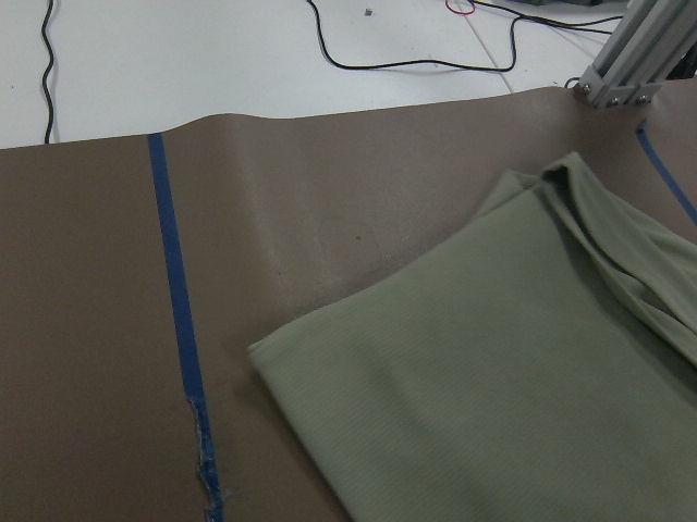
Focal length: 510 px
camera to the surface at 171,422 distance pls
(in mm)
Approximately 269 millimeters.

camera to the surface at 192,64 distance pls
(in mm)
Approximately 557 millimeters.

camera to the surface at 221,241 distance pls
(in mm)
Approximately 329 millimeters.

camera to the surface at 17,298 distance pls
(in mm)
Approximately 290 millimeters.

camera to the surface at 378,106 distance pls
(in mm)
Approximately 570 millimeters.

